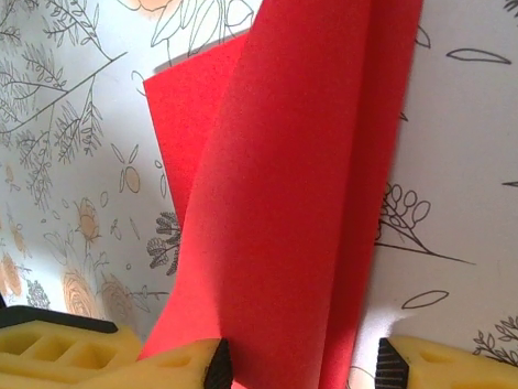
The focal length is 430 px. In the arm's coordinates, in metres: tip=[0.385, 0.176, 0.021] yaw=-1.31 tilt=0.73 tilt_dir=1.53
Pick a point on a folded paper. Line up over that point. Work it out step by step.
Folded paper: pixel (288, 149)
Spot straight below the gripper: (307, 356)
Gap right in the picture ~ 0.005 m (as if seen from straight overhead; perspective puts the point's pixel left of the landing spot)
Gap up in the picture ~ 0.047 m
Picture right, in the arm's axes = (cos(yaw), sin(yaw)) = (cos(-1.31), sin(-1.31)) = (0.258, -0.966)
Picture up, in the arm's axes = (-sin(yaw), cos(yaw)) = (0.966, 0.258)
Move = gap right * picture right + gap up * picture up = 0.005 * (0.258, -0.966) + 0.047 * (0.966, 0.258) = (0.047, 0.007) m
New position = tip + move = (0.385, 0.176) + (0.047, 0.007) = (0.432, 0.183) m
Length of the move = sqrt(0.047**2 + 0.007**2) = 0.048 m
Lined up to begin with (within 0.02 m)? 0.048 >= 0.02, so no
